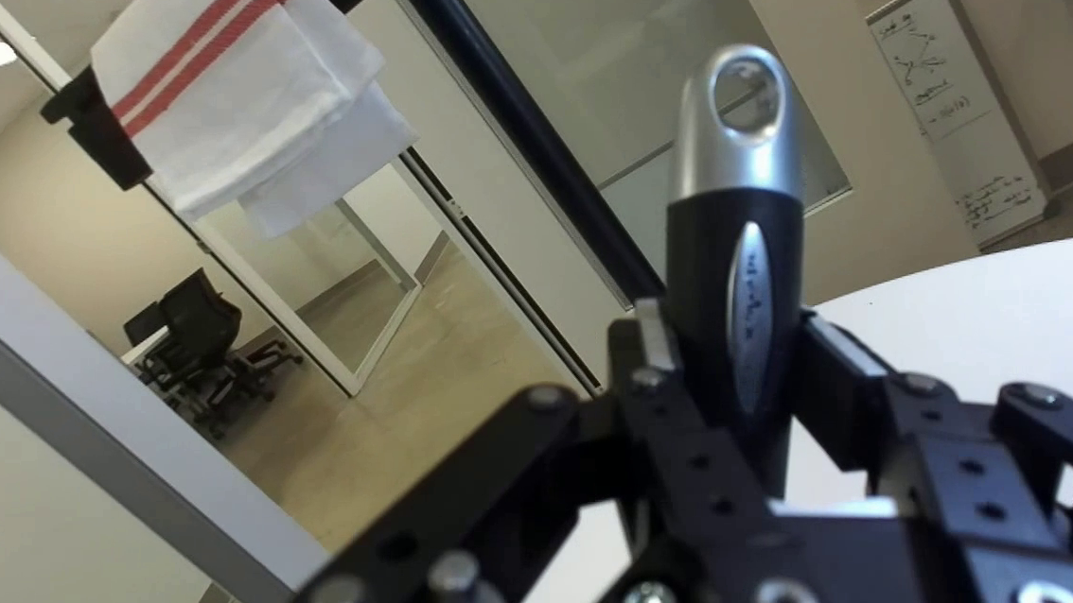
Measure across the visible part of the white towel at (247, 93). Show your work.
True size ≈ 16.5 cm
Opposite edges: (155, 181), (337, 10)
Size in the image = √((337 - 155)² + (181 - 10)²) = 250 px
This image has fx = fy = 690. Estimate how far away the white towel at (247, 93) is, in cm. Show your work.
Depth = focal length × true size / size in the image = 690 × 16.5 / 250 = 45.5 cm
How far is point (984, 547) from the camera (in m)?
0.081
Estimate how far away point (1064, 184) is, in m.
1.687
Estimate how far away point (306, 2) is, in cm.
41.6
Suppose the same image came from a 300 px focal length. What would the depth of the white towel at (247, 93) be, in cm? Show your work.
Depth = focal length × true size / size in the image = 300 × 16.5 / 250 = 19.8 cm
